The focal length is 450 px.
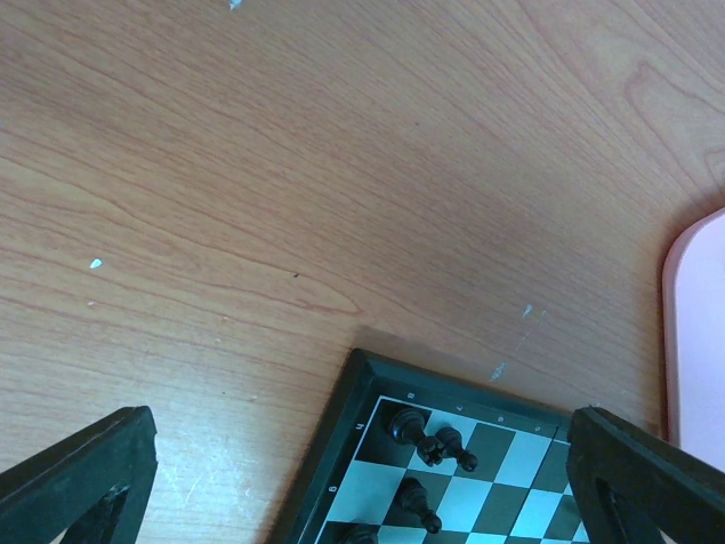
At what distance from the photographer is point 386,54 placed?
0.185m

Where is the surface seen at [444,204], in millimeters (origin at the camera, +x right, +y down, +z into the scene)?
(39, -32, 214)

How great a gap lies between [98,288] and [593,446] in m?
0.161

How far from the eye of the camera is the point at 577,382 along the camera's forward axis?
0.938 ft

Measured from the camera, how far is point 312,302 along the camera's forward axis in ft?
0.644

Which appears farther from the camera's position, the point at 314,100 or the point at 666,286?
the point at 666,286

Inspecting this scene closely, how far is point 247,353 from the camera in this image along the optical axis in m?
0.189

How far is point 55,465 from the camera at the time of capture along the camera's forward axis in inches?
2.62

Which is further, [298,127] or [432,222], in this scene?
[432,222]

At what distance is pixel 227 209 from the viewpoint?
0.173m

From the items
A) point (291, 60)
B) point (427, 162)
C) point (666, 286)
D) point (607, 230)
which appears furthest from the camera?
point (666, 286)

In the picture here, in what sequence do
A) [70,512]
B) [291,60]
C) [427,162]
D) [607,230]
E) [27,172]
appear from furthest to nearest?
[607,230]
[427,162]
[291,60]
[27,172]
[70,512]

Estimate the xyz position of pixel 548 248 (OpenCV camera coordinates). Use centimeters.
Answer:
(10.4, -1.3, 24.9)

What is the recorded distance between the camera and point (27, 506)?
60 millimetres

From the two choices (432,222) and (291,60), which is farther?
(432,222)

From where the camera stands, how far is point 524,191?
0.763ft

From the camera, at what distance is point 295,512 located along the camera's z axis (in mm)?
204

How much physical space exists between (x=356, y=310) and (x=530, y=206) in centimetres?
11.0

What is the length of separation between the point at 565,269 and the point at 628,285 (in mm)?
61

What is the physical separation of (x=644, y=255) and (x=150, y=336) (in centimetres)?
28.9

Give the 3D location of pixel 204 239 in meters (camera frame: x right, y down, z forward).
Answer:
(-0.061, -0.013, 0.171)

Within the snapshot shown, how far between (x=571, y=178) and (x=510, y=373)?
0.114m
